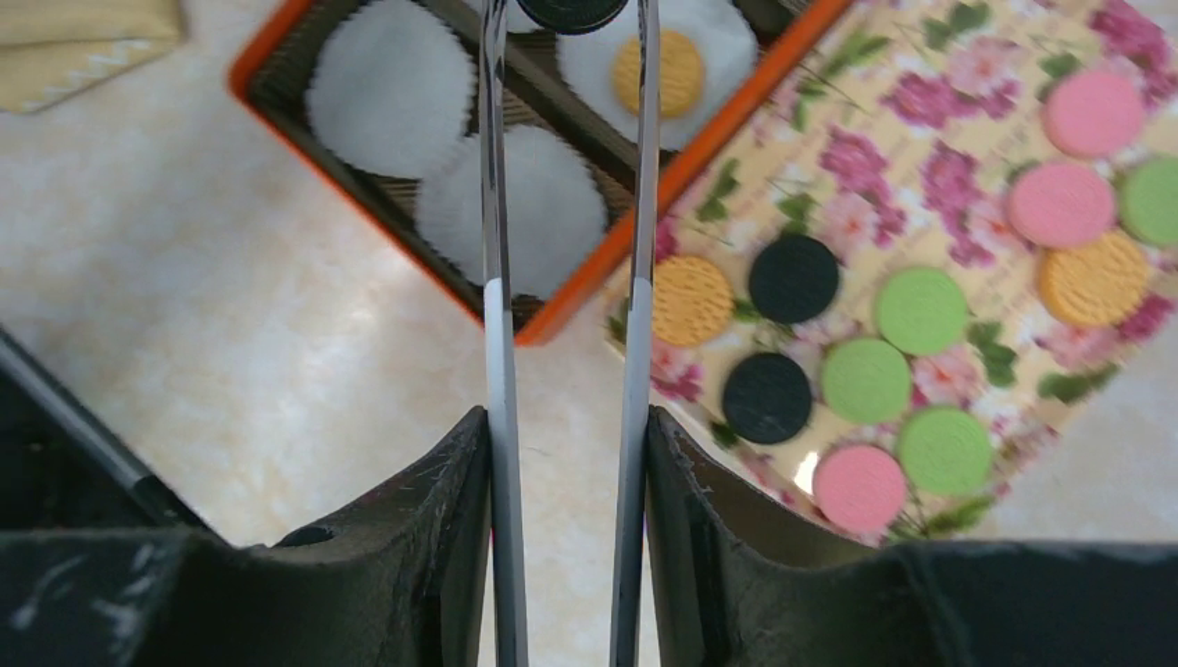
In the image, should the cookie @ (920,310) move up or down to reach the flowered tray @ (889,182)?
Up
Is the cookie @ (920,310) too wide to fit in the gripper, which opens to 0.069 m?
No
